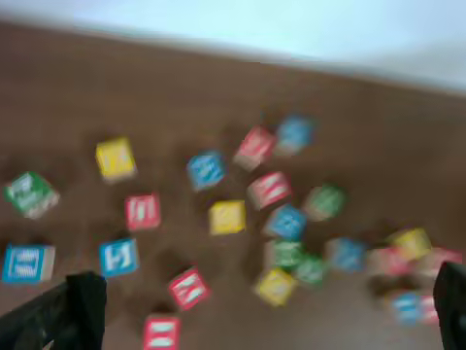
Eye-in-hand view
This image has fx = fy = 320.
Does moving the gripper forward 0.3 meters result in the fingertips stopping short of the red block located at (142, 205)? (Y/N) N
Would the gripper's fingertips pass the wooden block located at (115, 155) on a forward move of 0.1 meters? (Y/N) N
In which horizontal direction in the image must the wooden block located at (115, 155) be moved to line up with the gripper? right
